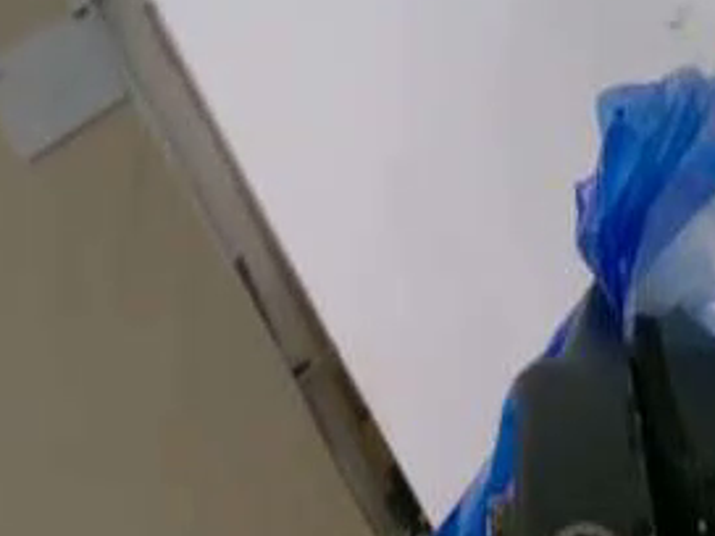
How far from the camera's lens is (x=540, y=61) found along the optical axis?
575 millimetres

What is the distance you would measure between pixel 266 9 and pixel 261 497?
5.207 feet

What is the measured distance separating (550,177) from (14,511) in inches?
69.37

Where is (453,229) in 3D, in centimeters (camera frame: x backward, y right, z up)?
(-72.3, 8.3, 2.3)

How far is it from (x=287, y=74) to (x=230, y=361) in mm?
1567

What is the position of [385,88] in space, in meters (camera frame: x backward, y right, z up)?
(-0.718, 0.026, 0.110)

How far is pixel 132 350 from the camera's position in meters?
2.255

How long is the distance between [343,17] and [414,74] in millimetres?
80

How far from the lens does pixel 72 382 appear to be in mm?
2182

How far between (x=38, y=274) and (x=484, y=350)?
5.569 ft

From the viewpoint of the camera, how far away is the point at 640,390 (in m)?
0.112

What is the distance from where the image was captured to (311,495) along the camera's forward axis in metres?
2.314

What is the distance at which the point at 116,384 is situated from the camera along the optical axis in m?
2.216

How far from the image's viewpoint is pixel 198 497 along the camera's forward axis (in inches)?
86.94

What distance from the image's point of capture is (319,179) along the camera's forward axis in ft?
2.822

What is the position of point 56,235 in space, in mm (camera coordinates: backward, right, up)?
(-2267, -709, 54)

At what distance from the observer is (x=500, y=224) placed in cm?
67.3
